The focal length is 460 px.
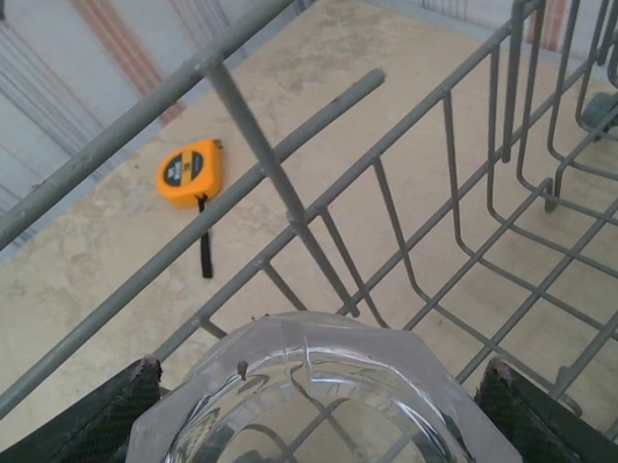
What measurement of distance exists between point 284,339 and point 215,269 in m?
0.287

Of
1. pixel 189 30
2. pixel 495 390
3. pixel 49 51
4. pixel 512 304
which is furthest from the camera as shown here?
pixel 189 30

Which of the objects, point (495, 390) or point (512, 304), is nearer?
point (495, 390)

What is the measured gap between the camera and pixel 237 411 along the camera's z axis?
0.086 m

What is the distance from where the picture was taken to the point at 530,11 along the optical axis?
18.3cm

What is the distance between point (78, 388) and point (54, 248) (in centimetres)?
15.4

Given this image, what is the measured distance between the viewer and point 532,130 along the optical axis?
0.350 metres

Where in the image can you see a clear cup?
(304, 420)

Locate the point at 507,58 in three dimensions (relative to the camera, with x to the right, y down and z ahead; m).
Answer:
(0.176, -0.154, 0.403)

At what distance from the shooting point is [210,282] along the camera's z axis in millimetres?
364

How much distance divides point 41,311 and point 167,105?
38.2 centimetres

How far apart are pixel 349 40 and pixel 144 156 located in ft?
0.800

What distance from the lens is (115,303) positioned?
0.385ft

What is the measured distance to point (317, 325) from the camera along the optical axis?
0.095 metres

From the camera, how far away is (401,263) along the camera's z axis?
0.324 meters

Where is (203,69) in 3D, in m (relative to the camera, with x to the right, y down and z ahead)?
(-0.022, -0.033, 0.094)

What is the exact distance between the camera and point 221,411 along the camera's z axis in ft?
0.277

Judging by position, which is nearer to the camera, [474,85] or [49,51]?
[474,85]
